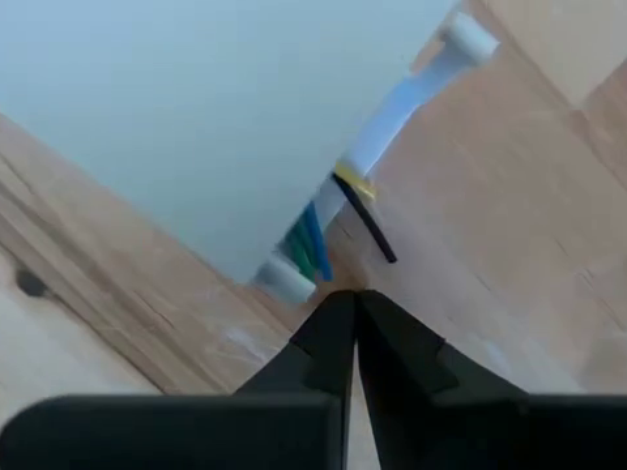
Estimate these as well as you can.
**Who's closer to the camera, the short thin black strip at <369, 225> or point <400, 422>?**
point <400, 422>

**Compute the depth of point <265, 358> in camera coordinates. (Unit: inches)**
4.3 inches

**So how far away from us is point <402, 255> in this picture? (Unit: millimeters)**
107 millimeters

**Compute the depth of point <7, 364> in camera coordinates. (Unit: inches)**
4.2 inches

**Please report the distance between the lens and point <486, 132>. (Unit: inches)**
4.1 inches

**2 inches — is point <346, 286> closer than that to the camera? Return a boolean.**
false

